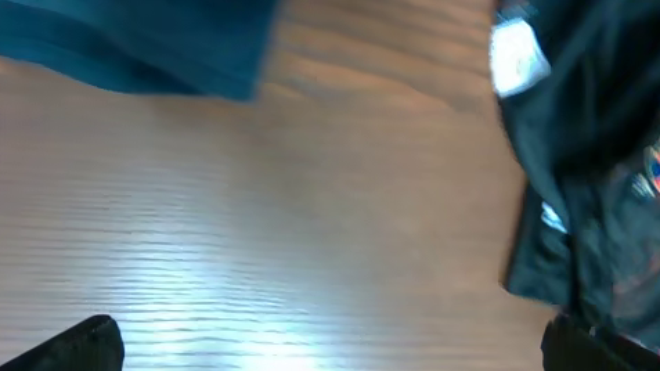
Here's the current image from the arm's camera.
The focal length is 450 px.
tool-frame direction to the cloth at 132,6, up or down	up
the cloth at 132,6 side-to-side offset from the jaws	left 8.4 centimetres
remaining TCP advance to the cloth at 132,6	12.8 centimetres
